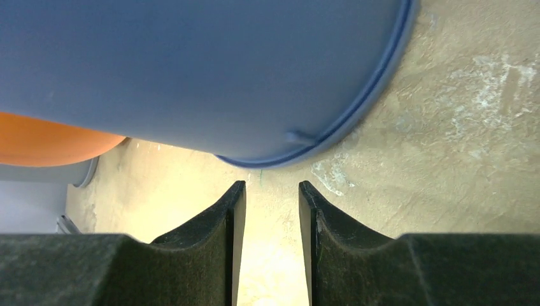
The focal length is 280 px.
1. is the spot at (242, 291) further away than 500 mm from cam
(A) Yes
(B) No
(B) No
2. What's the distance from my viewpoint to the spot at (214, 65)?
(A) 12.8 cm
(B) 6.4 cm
(A) 12.8 cm
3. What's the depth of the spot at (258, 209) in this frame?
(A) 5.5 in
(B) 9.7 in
(B) 9.7 in
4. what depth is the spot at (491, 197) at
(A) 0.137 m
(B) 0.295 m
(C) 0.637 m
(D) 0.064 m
(A) 0.137 m
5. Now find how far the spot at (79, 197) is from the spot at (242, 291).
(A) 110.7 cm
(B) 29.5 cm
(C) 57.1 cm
(C) 57.1 cm
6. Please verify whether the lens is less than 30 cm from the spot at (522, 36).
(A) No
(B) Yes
(B) Yes
